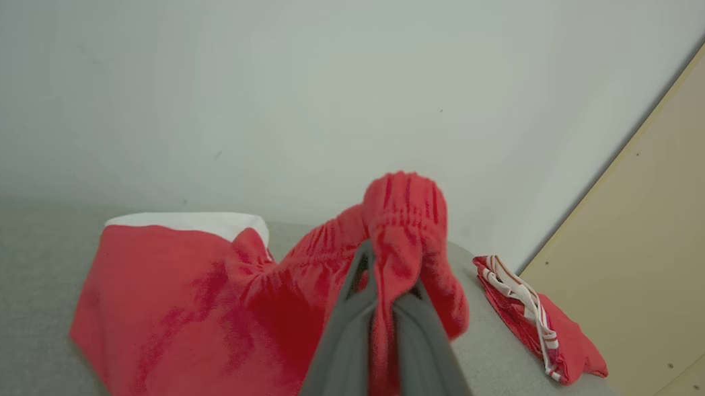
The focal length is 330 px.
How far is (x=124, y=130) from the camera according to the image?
442mm

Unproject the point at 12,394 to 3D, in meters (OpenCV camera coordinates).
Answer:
(-0.170, 0.099, 0.163)

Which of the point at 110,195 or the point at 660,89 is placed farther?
the point at 660,89

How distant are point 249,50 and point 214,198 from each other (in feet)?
0.79

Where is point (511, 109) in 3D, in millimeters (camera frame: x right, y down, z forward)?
(378, -211, 763)

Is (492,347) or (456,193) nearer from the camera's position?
(492,347)

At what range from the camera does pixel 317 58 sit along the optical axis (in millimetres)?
504

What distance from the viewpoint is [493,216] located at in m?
0.95

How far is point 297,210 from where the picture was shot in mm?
645

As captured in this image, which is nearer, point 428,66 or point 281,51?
point 281,51

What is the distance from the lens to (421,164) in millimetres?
735

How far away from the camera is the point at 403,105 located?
624 mm

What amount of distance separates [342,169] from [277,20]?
10.90 inches

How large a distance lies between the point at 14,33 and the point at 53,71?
0.155 feet

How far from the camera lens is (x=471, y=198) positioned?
2.870 feet

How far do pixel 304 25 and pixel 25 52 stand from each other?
1.044ft

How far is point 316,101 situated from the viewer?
1.784 feet
